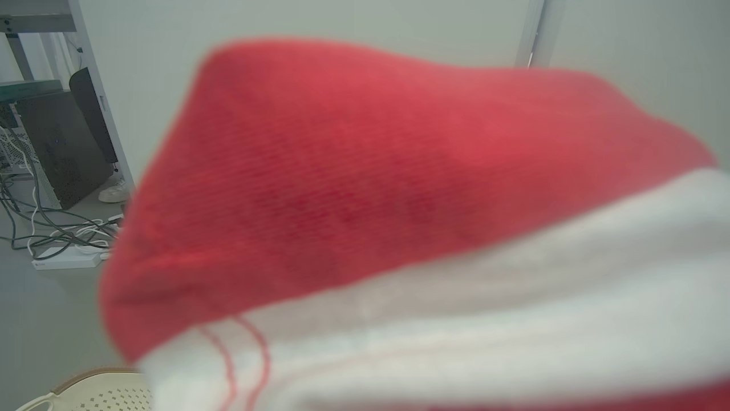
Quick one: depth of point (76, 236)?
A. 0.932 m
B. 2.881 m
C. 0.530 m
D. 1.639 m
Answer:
A
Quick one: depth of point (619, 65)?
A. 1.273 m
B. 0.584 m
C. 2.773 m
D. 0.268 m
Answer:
B
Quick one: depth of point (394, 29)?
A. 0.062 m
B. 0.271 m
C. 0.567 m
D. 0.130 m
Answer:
C
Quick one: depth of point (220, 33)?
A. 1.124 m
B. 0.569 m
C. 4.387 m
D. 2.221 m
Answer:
B
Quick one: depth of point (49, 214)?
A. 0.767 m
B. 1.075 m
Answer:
B
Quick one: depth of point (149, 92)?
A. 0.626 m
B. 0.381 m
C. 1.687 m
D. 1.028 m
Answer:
A
